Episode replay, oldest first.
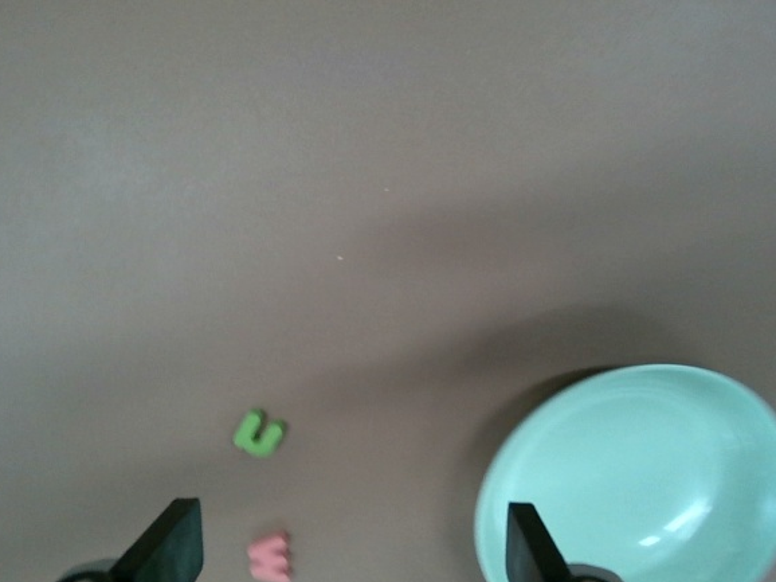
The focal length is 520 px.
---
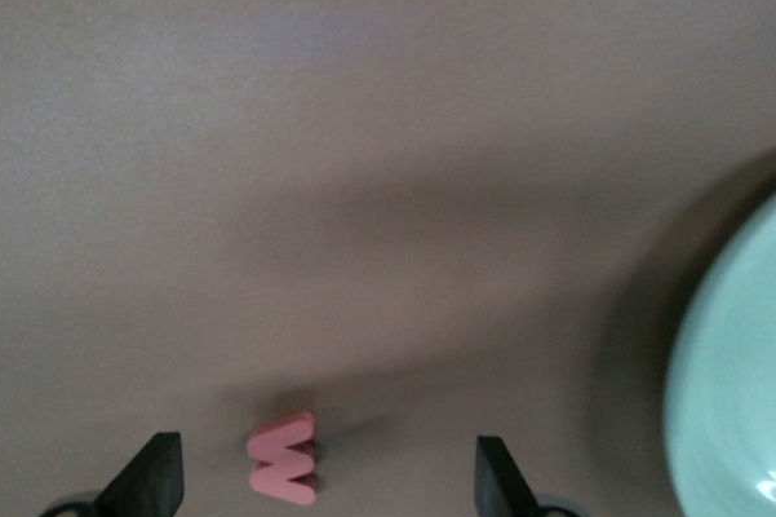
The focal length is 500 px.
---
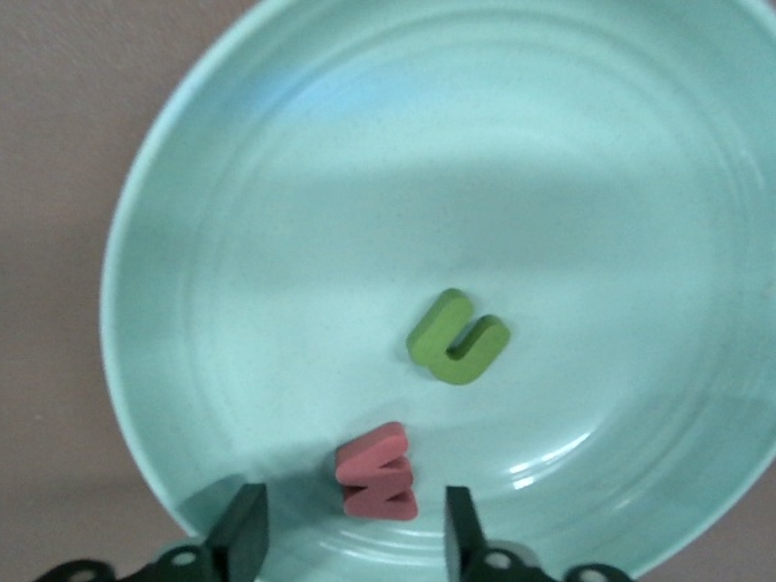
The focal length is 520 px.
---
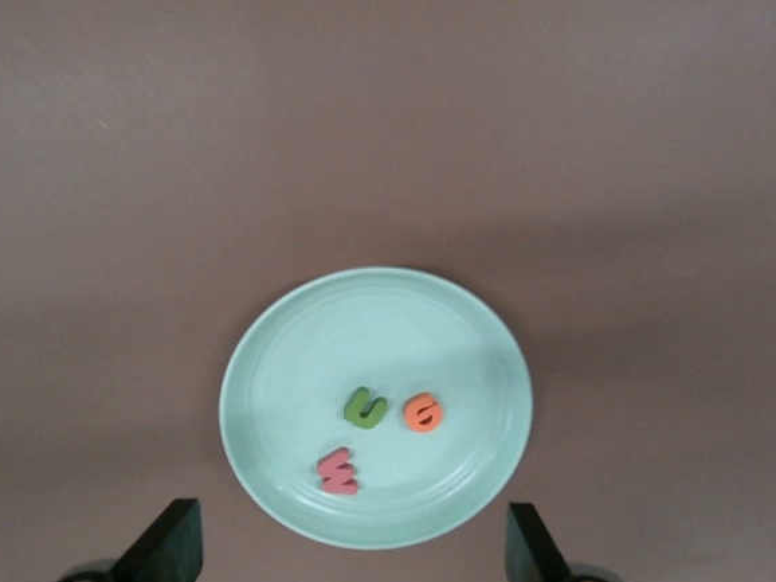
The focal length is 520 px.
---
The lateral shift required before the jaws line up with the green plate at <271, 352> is 2.5 inches to the left.
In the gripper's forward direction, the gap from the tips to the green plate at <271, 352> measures 6.7 inches.
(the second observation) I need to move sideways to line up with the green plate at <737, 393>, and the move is 5.9 inches to the right.
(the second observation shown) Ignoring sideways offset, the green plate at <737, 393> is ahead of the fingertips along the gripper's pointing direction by 0.8 inches.
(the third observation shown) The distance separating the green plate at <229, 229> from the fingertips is 3.7 inches.
